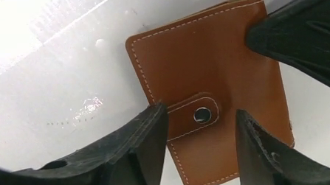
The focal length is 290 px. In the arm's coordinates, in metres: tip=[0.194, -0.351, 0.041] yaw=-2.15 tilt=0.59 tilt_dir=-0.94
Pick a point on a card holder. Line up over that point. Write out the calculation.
Card holder: pixel (210, 93)
Where the gripper would land: (194, 101)
Error right in the image ≈ 0.009 m
Error up in the image ≈ 0.004 m
Image right, in the arm's axes = (cos(yaw), sin(yaw)) = (cos(-2.15), sin(-2.15)) = (-0.547, -0.837)
Image up, in the arm's axes = (-sin(yaw), cos(yaw)) = (0.837, -0.547)
Move = error right · image right + error up · image up = 0.009 · (-0.547, -0.837) + 0.004 · (0.837, -0.547) = (-0.002, -0.010) m
Target = tip + move = (0.194, -0.351) + (-0.002, -0.010) = (0.192, -0.361) m
Distance to move = √((-0.002)² + (-0.010)²) = 0.010 m
Lined up already (within 0.02 m)? 0.010 < 0.02, so yes
